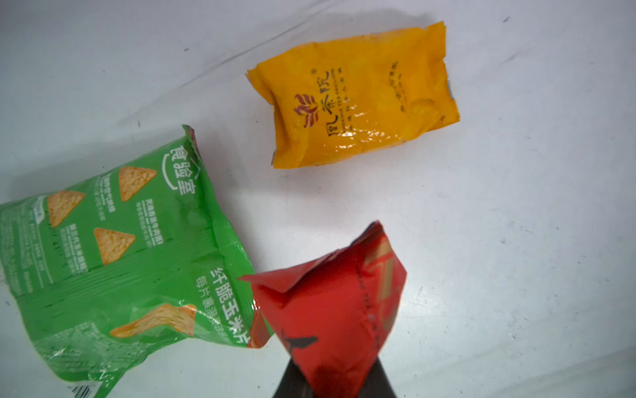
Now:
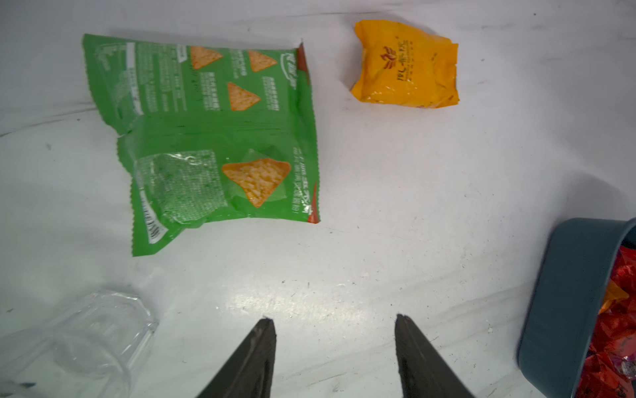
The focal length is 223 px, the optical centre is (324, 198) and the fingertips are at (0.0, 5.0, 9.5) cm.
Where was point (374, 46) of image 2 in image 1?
[282, 97]
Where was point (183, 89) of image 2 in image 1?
[45, 258]
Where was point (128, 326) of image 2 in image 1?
out of view
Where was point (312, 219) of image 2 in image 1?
[252, 344]
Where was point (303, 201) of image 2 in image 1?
[233, 332]
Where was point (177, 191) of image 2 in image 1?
[89, 353]
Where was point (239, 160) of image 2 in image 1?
[126, 321]
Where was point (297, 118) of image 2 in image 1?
[206, 225]
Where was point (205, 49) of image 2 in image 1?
[65, 194]
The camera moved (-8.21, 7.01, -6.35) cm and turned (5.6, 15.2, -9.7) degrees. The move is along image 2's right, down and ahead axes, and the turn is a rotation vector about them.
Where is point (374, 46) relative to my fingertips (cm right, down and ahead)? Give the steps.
Match in image 1: (282, 97)
Lens distortion: small
Corrected for the turn = (282, 97) rotated by (-5.6, -15.2, 9.7) degrees = (237, 105)
Parallax in x = 237 - 374 = -137 px
Pixels from centre = 237 - 324 = -87 px
Depth = (focal length × move right - pixels from centre × move ahead) / parallax = (223 × (-8.21) - (-87) × (-6.35)) / (-137) = (-1830.83 - 552.45) / (-137) = -2383.28 / (-137) = 17.4 cm
Right of the camera ≈ 3.9 cm
Down from the camera ≈ -11.1 cm
Offset = (right, down, depth) - fingertips = (3.9, -11.1, 17.4) - (0.0, 5.0, 9.5) = (3.9, -16.1, 7.9) cm
Between the fingers? no
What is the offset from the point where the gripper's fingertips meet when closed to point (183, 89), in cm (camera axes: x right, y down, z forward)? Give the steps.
Match in image 1: (45, 258)
Lens distortion: small
Corrected for the turn = (45, 258) rotated by (-5.6, -15.2, 9.7) degrees = (-222, 239)
Parallax in x = -222 - 183 = -405 px
Pixels from centre = -222 - 324 = -546 px
Depth = (focal length × move right - pixels from centre × move ahead) / parallax = (223 × (-8.21) - (-546) × (-6.35)) / (-405) = (-1830.83 - 3467.1) / (-405) = -5297.93 / (-405) = 13.1 cm
Right of the camera ≈ -8.3 cm
Down from the camera ≈ -6.0 cm
Offset = (right, down, depth) - fingertips = (-8.3, -6.0, 13.1) - (0.0, 5.0, 9.5) = (-8.3, -11.0, 3.6) cm
Between the fingers? no
